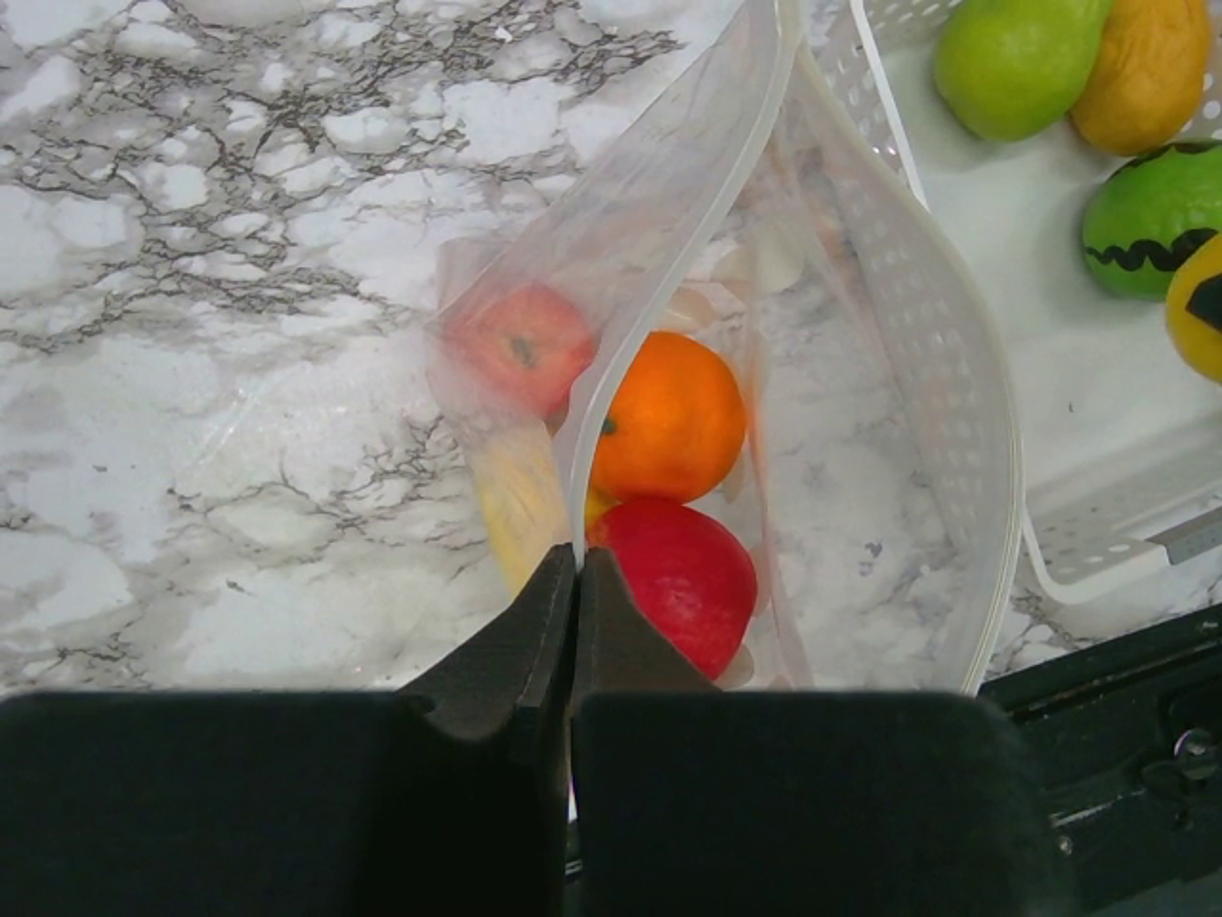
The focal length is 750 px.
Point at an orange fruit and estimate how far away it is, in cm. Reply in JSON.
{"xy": [676, 419], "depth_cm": 29.4}
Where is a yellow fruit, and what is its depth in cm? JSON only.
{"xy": [1138, 100], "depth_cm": 36.4}
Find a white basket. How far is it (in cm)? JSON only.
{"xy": [1121, 428], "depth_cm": 42.6}
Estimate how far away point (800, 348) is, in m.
0.400
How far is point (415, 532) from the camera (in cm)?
37.6
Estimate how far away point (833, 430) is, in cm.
40.4
